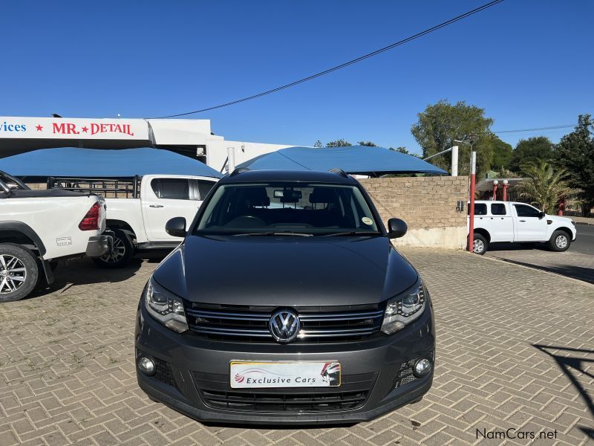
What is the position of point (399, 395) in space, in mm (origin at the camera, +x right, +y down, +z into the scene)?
(574, 960, 2340)

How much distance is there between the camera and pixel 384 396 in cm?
230

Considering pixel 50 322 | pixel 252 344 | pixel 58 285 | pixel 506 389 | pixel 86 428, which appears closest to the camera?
pixel 252 344

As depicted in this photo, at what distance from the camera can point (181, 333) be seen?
234 cm

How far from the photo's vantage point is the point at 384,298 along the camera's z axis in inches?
94.7

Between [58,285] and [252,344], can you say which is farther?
[58,285]

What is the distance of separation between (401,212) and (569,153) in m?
22.8

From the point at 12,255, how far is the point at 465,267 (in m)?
8.39

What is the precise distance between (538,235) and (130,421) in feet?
43.8

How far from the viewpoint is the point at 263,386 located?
7.18 ft

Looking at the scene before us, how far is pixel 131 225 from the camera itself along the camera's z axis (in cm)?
838

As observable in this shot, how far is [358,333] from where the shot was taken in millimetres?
2312

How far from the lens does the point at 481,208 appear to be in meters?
12.6

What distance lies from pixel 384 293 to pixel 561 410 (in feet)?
5.90

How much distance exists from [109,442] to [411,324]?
2.00 meters

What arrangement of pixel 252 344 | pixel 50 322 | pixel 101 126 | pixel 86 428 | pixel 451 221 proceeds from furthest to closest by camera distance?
pixel 101 126 → pixel 451 221 → pixel 50 322 → pixel 86 428 → pixel 252 344

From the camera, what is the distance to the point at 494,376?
11.8 feet

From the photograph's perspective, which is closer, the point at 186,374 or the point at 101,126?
the point at 186,374

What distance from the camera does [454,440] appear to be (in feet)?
8.78

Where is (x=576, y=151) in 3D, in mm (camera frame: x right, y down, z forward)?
(19028, -4877, 28531)

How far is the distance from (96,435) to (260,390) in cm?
129

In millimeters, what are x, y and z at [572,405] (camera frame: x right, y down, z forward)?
(2049, 1354, 3113)
